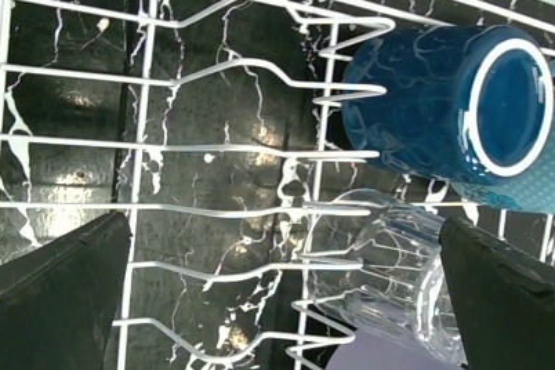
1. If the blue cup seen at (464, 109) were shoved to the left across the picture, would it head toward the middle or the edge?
the middle
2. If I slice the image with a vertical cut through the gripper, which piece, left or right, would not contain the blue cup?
left
